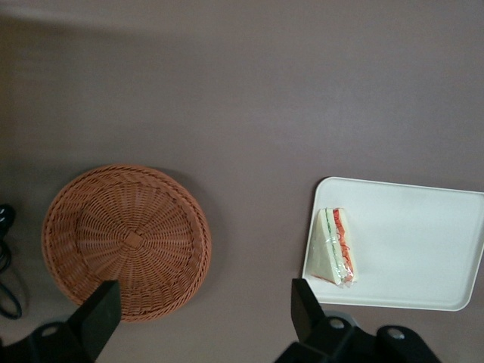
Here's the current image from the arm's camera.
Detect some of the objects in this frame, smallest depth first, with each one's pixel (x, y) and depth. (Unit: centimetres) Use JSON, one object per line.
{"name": "brown wicker basket", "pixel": [137, 227], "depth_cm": 54.8}
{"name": "wrapped sandwich", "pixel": [331, 259], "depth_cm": 55.9}
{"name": "white rectangular tray", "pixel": [421, 247], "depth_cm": 60.5}

